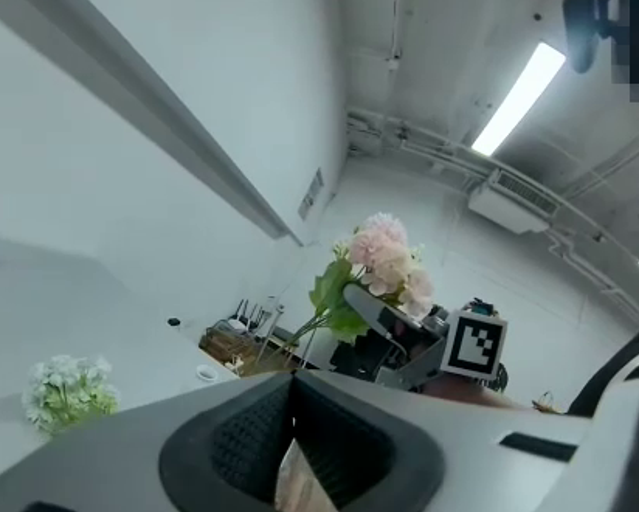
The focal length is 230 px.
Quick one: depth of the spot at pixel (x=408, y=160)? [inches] ~121.1 inches
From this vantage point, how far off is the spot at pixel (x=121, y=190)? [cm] ~73.6 centimetres
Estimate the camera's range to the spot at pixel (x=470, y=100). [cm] ~180.5 centimetres
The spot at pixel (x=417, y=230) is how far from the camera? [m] ~2.992 metres
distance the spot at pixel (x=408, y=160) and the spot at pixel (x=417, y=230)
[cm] ~98.5 centimetres
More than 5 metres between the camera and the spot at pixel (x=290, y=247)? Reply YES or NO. NO
